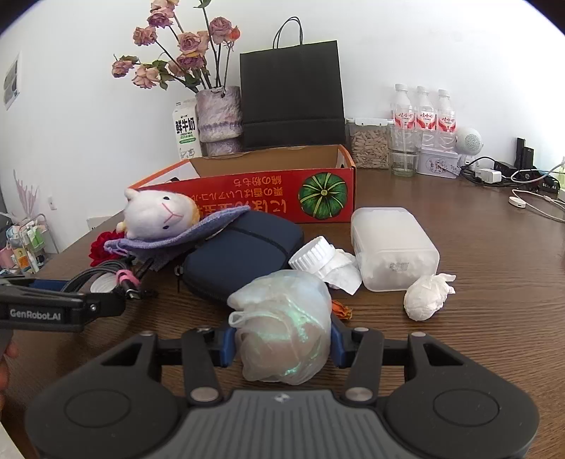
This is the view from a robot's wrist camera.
The red cardboard box seen at 268,194 is less than 70 cm from camera, true? Yes or no? Yes.
Is the crumpled plastic bag seen at 283,325 at a shallower depth than point 394,158? Yes or no? Yes.
What's the as-the-crow-flies distance from point 326,153 to the red cardboard box seen at 268,194? Answer in cm. Around 20.7 cm.
Straight-line distance, the crumpled plastic bag seen at 283,325 to point 232,320? Answer in cm. Around 2.4 cm.
How far away from the viewer does point 326,153 sit? Answer in cm. Around 46.0 cm.
Which is the closer of the two, point 255,327 or point 140,96? Point 255,327.
How far does point 187,200 lie from the point of view of this shot? Answer in cm. Around 26.0 cm.
Depth of point 367,318 from the viewer? Answer in cm. Around 18.2 cm.
